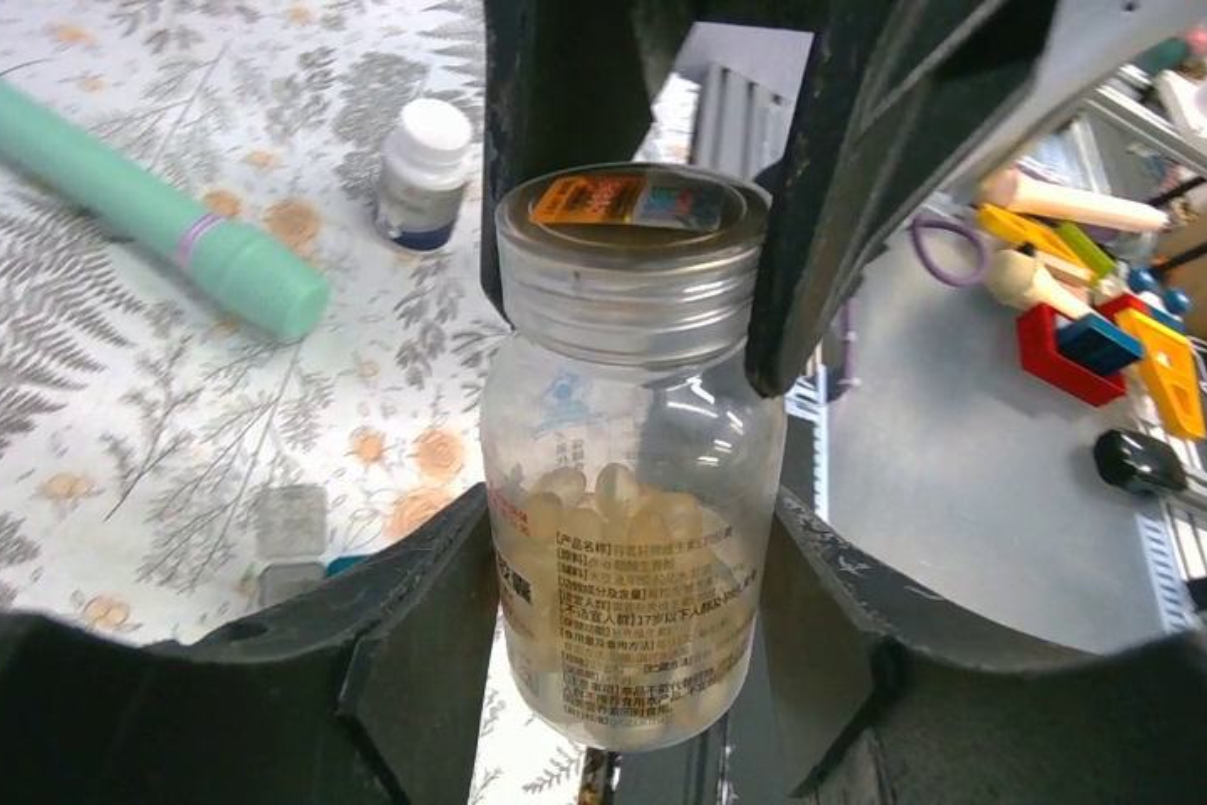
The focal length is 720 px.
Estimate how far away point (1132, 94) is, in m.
1.137
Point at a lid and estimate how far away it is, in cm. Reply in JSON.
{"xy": [627, 235], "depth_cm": 9.0}
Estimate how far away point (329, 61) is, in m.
0.505
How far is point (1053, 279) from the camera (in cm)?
72.2
